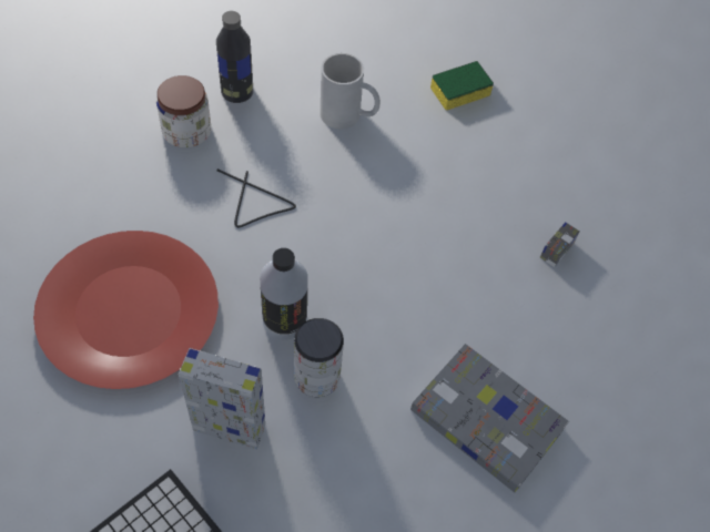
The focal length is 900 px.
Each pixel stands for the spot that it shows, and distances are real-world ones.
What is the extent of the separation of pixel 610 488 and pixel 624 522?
48mm

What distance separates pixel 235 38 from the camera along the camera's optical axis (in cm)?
145.2

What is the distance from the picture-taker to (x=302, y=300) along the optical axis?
4.123 feet

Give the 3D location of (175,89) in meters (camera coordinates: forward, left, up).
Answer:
(1.450, 0.287, 0.284)

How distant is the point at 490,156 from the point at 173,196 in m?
0.53

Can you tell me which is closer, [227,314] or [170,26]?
[227,314]

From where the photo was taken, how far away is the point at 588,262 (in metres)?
1.43

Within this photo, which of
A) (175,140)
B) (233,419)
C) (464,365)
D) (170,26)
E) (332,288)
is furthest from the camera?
(170,26)

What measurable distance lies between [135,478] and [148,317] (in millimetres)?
242

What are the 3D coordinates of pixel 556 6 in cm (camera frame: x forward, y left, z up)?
(173.9, -38.7, 50.0)

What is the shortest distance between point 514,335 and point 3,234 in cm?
79.8

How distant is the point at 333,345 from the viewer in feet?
3.92

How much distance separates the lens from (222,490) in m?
1.21

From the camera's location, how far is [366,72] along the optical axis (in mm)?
1620

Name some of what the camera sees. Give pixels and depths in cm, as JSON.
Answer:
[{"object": "can", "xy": [317, 357], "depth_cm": 118.3}, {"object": "box", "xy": [559, 244], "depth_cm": 140.3}, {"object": "sponge", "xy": [462, 85], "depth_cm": 157.1}, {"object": "jar", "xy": [183, 111], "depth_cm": 143.0}]

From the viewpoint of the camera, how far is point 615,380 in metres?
1.32

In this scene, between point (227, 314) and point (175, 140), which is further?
point (175, 140)

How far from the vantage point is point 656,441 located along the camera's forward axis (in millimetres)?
1278
